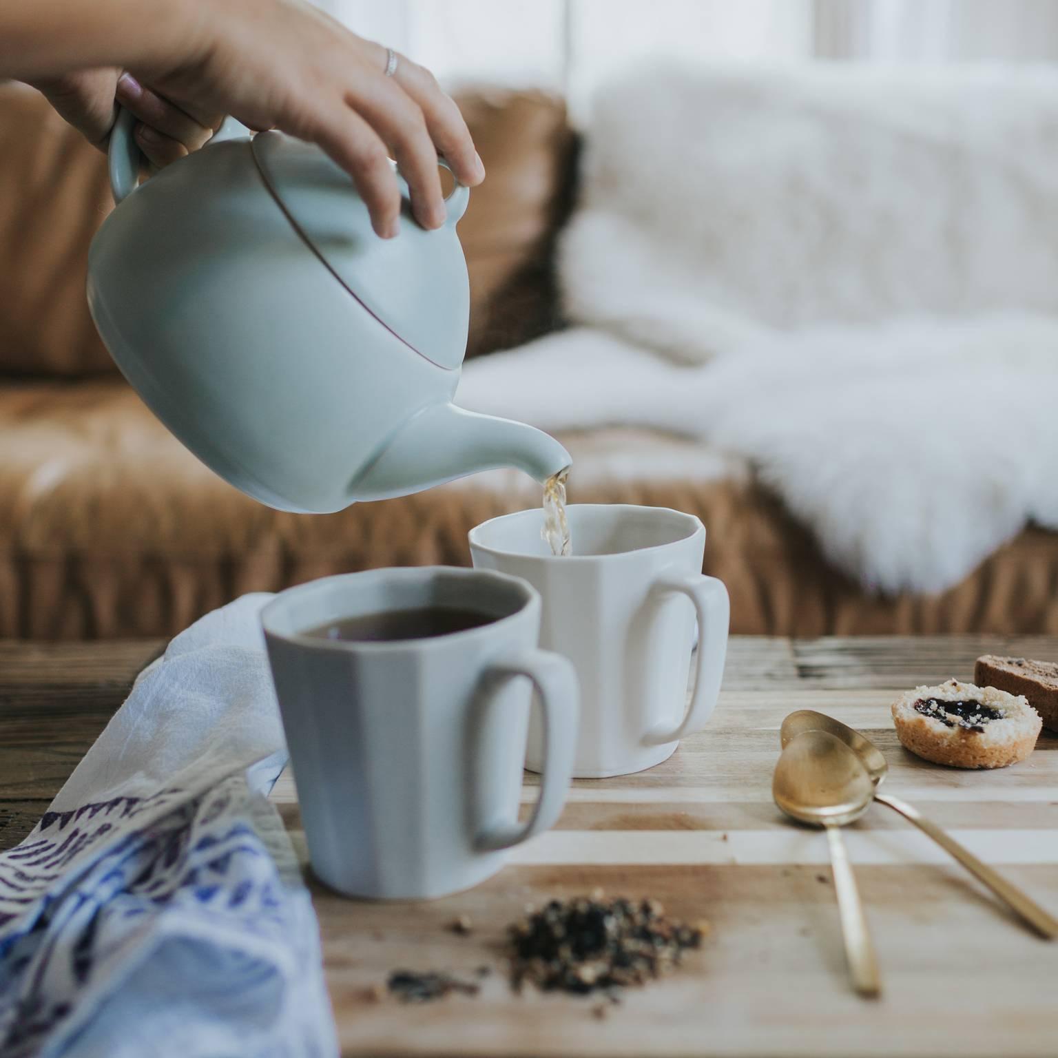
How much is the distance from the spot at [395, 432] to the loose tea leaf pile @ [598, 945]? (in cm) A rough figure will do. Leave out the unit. 20
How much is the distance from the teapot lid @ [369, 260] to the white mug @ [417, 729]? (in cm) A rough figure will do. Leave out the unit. 17
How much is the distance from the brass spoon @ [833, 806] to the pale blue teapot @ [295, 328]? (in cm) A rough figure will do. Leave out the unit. 27
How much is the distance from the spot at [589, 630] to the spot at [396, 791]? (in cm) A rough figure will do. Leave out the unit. 12
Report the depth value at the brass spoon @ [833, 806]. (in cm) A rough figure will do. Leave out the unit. 60
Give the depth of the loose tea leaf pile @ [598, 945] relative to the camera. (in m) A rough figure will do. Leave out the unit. 0.52
